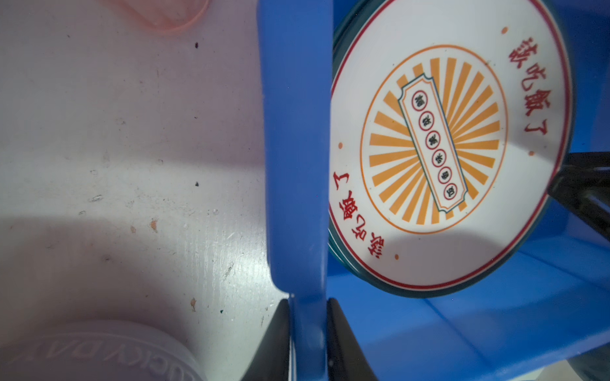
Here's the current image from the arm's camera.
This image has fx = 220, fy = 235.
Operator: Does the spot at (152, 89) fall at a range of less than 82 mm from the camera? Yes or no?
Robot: No
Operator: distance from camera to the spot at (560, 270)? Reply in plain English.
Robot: It's 194 mm away.
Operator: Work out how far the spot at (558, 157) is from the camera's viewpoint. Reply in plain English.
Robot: That's 161 mm.
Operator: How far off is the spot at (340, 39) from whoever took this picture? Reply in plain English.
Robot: 109 mm or so.
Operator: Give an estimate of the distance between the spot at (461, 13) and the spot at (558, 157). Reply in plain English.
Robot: I get 127 mm.
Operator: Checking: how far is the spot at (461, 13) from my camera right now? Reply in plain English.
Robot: Looks like 129 mm.
